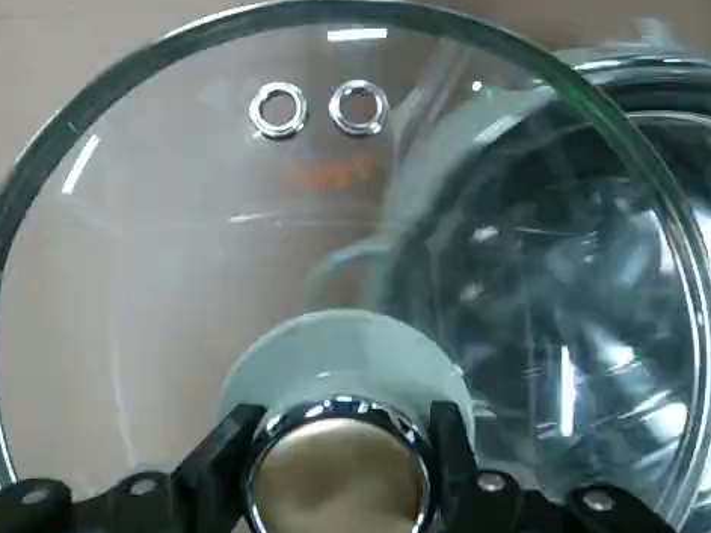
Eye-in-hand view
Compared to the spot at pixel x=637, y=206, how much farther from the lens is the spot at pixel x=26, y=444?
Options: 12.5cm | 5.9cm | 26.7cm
12.5cm
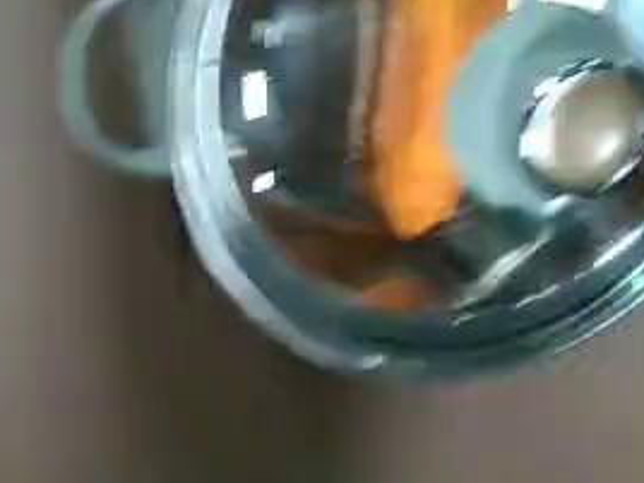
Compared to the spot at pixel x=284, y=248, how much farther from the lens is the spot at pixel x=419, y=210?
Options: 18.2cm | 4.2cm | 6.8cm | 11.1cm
6.8cm
